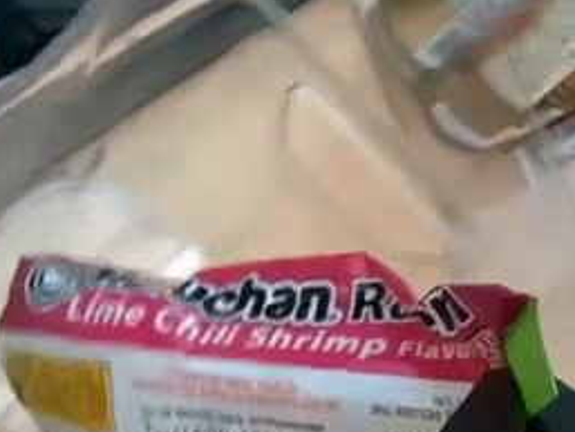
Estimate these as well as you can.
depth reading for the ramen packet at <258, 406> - 113 mm
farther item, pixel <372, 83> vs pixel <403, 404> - pixel <372, 83>
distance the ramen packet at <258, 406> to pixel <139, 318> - 25 mm
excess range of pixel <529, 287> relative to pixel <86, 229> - 108 mm
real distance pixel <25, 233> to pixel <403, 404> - 192 mm
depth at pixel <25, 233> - 265 mm
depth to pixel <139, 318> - 123 mm
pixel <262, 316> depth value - 115 mm
